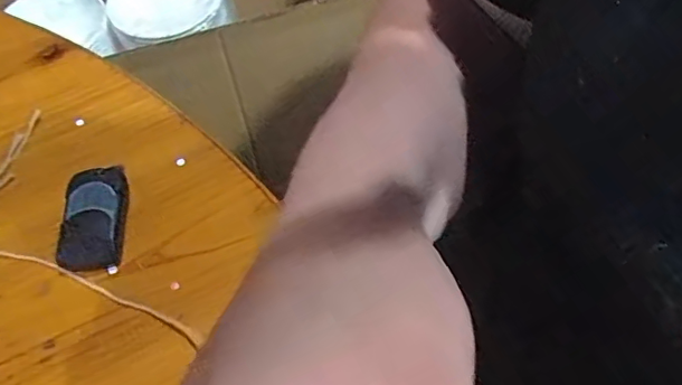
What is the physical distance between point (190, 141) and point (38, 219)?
10.1cm

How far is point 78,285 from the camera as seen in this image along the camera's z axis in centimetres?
35.2

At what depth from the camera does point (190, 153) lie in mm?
399

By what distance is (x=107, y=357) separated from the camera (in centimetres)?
33.2

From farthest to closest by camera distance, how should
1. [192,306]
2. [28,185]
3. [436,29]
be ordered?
[28,185]
[192,306]
[436,29]

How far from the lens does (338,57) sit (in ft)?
2.017

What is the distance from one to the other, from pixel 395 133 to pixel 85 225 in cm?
19.4

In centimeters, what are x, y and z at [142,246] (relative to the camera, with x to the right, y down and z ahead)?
(-11.3, 3.1, 36.2)

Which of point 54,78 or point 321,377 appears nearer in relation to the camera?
point 321,377

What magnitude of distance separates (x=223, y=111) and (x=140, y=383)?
328mm

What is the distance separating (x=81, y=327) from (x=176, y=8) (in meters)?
0.777

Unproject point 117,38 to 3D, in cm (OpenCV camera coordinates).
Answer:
(-31.5, -21.7, 89.5)

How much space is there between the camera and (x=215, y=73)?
570 mm

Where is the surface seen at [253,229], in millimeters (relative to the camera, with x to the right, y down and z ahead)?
(-51, 22, 365)

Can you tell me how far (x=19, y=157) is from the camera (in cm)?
39.4

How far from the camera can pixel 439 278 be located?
186 millimetres

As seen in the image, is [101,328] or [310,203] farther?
[101,328]

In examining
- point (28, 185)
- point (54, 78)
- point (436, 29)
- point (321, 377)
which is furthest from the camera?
point (54, 78)

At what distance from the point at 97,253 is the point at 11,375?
7.5cm

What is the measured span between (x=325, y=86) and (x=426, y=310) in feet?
1.562

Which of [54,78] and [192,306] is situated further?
[54,78]

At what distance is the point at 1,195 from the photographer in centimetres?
38.6

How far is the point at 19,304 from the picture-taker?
0.348 meters
